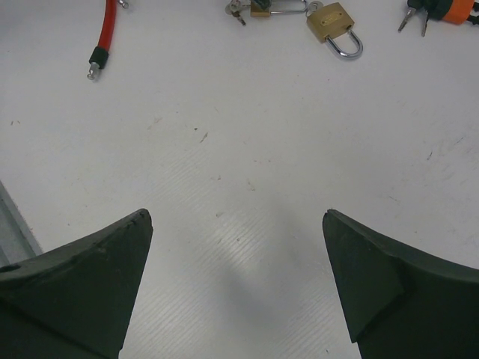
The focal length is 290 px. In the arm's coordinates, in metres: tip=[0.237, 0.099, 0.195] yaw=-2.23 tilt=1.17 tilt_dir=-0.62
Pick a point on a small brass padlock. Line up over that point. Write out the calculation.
Small brass padlock: at (330, 22)
Going straight down, the gripper lands at: (253, 242)
Error right in the picture ~ 0.103 m
Error up in the picture ~ 0.276 m
Picture right, in the arm's axes = (cos(yaw), sin(yaw)) = (cos(-2.23), sin(-2.23)) = (-0.612, -0.790)
Picture up, in the arm's axes = (-sin(yaw), cos(yaw)) = (0.790, -0.612)
Move = error right * picture right + error up * picture up = 0.103 * (-0.612, -0.790) + 0.276 * (0.790, -0.612) = (0.155, -0.250) m
New position = tip + move = (0.237, 0.099) + (0.155, -0.250) = (0.392, -0.151) m
Length of the move = sqrt(0.155**2 + (-0.250)**2) = 0.294 m
Already lined up (within 0.02 m)? 0.294 >= 0.02, so no
